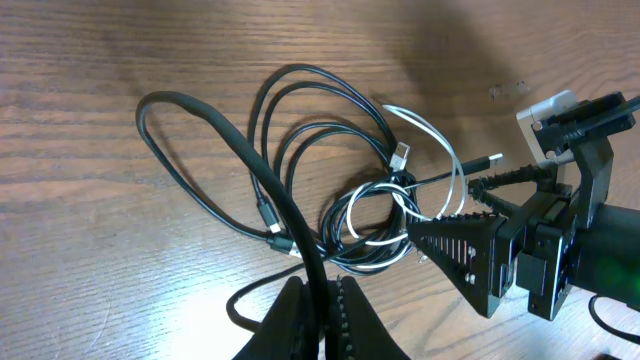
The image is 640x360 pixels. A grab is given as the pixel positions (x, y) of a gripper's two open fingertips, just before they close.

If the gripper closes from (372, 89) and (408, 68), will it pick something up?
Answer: No

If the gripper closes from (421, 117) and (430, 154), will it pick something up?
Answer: No

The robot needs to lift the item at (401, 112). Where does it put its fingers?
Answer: [[410, 148], [441, 127]]

